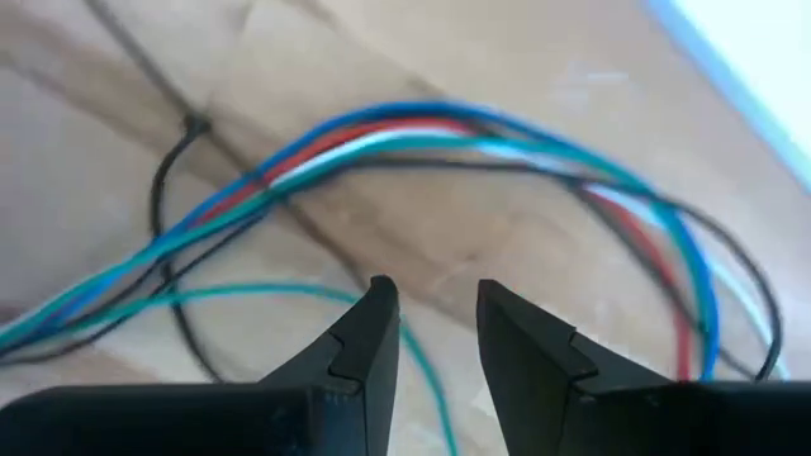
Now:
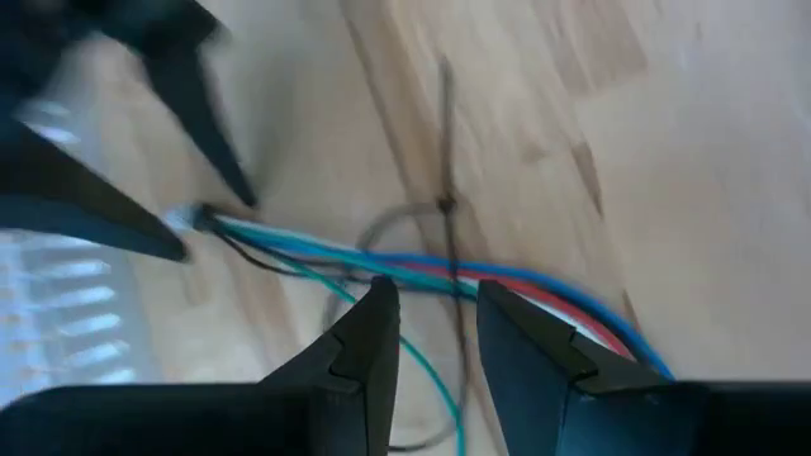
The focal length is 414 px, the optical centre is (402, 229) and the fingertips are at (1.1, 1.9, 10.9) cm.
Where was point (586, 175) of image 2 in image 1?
[298, 0]
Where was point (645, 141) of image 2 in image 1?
out of view
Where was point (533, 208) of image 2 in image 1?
[279, 66]
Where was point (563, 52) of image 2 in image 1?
out of view
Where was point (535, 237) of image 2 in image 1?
[299, 90]
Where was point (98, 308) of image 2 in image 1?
out of view
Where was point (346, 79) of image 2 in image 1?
out of view
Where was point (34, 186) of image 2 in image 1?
out of view
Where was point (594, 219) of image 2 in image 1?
[337, 34]
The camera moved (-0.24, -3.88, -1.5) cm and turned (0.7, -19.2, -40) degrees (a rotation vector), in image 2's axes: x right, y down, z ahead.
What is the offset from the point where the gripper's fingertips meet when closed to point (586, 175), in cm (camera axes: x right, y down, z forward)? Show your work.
Match in image 1: (298, 0)
Lens distortion: small
Without the rotation = (298, 0) rotated by (-0.7, 19.2, 40) degrees = (602, 32)
Disparity in y = 32 - 175 = -143 px
Pixels from centre = 32 - 229 = -197 px
Depth = (focal length * move down - pixels from centre * move ahead) / disparity = (414 * (-3.88) - (-197) * (-1.5)) / (-143) = (-1606.32 - 295.5) / (-143) = -1901.82 / (-143) = 13.3 cm
Right of the camera = (x - centre x) * depth / focal length = (586 - 402) * 13.3 / 414 = 5.9 cm
Down from the camera = (y - centre y) * depth / focal length = (175 - 229) * 13.3 / 414 = -1.7 cm
Offset = (right, down, depth) - fingertips = (5.9, -1.7, 13.3) - (1.1, 1.9, 10.9) = (4.8, -3.6, 2.4) cm
Between the fingers? no
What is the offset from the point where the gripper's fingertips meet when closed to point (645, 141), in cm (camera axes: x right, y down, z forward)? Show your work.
Match in image 1: out of view, so can't triangulate
Depth by eye ≈ 12.3 cm
Right of the camera = (x - centre x) * depth / focal length = (645 - 402) * 12.3 / 414 = 7.2 cm
Down from the camera = (y - centre y) * depth / focal length = (141 - 229) * 12.3 / 414 = -2.6 cm
Offset = (right, down, depth) - fingertips = (7.2, -2.6, 12.3) - (1.1, 1.9, 10.9) = (6.1, -4.5, 1.4) cm
Between the fingers? no
